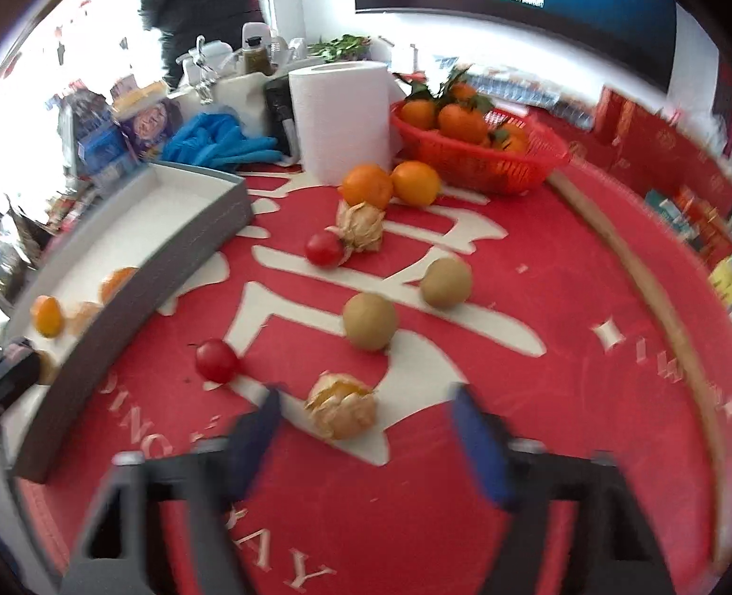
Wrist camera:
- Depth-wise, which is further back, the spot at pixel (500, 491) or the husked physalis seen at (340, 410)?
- Probably the husked physalis seen at (340, 410).
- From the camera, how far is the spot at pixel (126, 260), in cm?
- Its depth is about 19.0 cm.
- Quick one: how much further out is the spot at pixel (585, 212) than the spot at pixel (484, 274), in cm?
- Roughly 3.4 cm farther from the camera.
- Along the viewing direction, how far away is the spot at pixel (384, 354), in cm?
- Approximately 13.5 cm.
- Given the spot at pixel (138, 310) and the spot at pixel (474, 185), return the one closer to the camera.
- The spot at pixel (138, 310) is the nearer one.
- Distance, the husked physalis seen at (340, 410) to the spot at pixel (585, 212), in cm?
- Approximately 25.7 cm.
